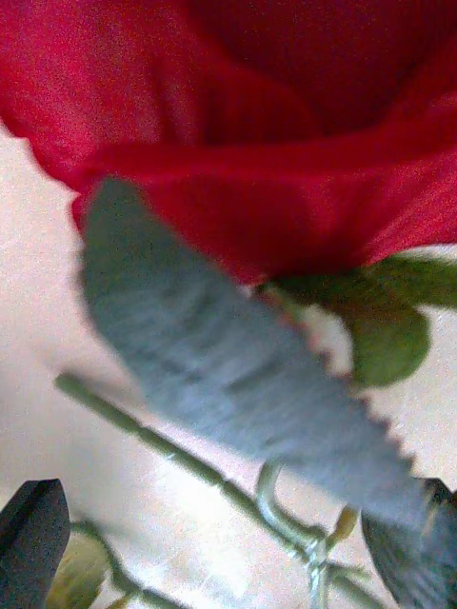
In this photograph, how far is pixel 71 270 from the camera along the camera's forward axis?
108 millimetres

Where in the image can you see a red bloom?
(286,124)

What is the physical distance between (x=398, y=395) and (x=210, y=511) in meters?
0.083

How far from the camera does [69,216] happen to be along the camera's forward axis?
101mm

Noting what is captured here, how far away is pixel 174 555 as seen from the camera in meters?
0.156

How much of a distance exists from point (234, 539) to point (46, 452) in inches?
3.18

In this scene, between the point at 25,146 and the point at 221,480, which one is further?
the point at 221,480

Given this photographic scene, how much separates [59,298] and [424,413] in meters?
0.117

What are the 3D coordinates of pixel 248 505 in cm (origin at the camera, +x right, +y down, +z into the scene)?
(0.9, 7.5, 13.9)

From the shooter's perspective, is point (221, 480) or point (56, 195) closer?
point (56, 195)

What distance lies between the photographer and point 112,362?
119 millimetres

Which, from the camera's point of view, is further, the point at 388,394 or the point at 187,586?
the point at 187,586

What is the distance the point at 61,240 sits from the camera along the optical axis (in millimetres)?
105

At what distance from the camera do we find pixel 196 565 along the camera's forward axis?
157 millimetres

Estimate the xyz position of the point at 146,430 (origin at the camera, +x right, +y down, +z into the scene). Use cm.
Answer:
(-2.7, 4.3, 12.9)

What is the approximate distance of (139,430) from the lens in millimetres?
129

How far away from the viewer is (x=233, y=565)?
0.154 m

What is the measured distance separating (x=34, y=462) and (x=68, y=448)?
18mm
